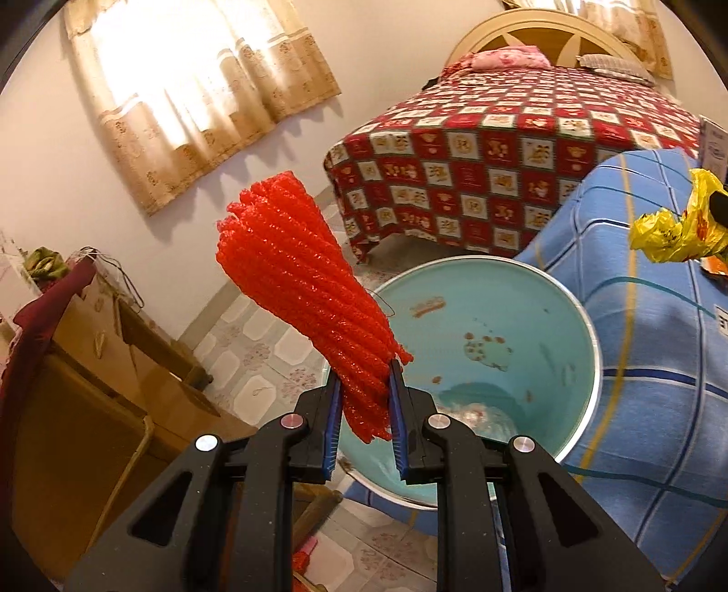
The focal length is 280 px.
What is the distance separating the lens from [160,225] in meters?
1.093

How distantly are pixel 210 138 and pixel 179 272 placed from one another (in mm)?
723

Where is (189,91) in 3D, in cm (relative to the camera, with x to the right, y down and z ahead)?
(-87.6, -104.3, 90.4)

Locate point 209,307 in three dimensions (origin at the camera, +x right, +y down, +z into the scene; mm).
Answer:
(-872, 42, 1419)

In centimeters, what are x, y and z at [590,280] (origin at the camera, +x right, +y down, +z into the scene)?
(21.0, -1.8, 19.8)

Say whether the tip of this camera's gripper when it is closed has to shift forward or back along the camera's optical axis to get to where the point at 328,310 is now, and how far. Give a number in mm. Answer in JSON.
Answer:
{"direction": "back", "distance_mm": 36}

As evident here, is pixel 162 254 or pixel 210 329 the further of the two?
pixel 210 329

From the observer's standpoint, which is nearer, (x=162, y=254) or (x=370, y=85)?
(x=162, y=254)

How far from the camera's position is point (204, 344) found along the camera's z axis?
4.454 ft

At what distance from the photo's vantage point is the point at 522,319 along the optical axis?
0.252 metres

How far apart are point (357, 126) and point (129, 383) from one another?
7.419ft

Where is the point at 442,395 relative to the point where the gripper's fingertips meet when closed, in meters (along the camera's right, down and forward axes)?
(0.116, 0.107, 0.259)

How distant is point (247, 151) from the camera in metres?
1.357

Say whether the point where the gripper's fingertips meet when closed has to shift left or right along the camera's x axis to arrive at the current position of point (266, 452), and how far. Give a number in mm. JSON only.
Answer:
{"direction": "left", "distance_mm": 25}

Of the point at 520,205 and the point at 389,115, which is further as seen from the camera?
the point at 389,115

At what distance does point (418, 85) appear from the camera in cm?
207.8

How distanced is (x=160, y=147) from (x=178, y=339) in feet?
3.337

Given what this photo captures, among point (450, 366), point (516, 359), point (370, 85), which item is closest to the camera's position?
point (516, 359)

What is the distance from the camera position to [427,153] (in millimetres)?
689

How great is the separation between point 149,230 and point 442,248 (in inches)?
55.03

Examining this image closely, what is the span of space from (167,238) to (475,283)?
1.443 metres

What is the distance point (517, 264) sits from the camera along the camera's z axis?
0.222 m

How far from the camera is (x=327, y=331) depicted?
96 millimetres

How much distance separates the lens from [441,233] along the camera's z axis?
0.901 metres

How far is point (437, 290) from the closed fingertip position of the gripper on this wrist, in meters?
0.177

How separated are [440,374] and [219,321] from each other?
1426mm

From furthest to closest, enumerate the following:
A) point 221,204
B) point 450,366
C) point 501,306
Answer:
point 221,204 → point 450,366 → point 501,306
